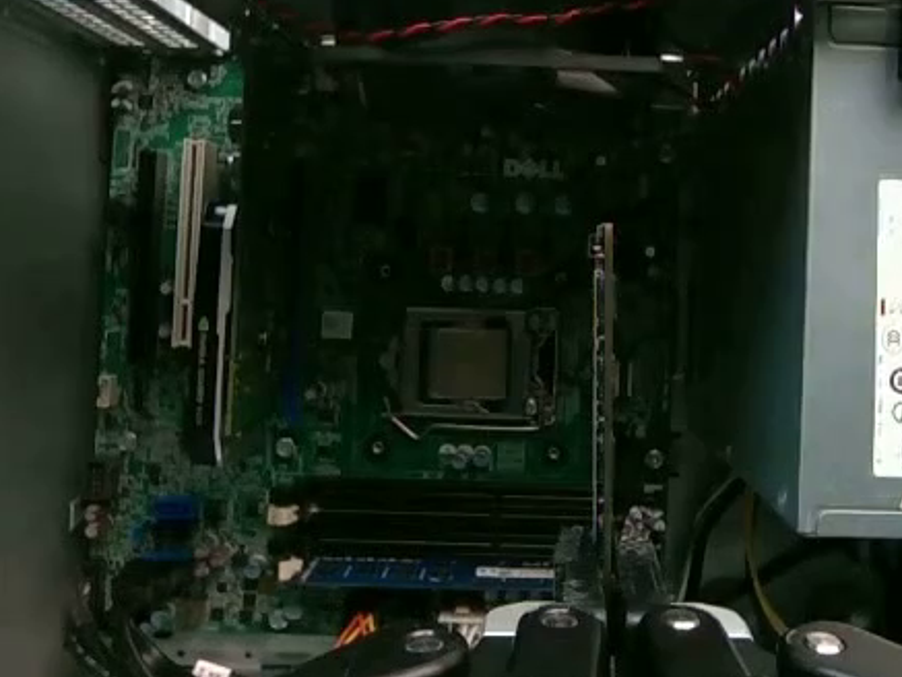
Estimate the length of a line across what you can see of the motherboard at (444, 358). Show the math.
Actual span ≈ 24.7 cm
Endpoints: (103, 335), (680, 374)
Apparent span = √((680 - 103)² + (374 - 335)²) = 578 px
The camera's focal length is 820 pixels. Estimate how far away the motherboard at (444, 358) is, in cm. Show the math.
Depth = focal length · actual span / apparent span = 820 · 24.7 / 578 = 35.0 cm
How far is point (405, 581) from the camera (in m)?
0.318
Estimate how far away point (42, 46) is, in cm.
30.5
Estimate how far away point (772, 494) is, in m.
0.234
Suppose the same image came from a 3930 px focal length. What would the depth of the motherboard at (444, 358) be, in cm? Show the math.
Depth = focal length · actual span / apparent span = 3930 · 24.7 / 578 = 167.9 cm
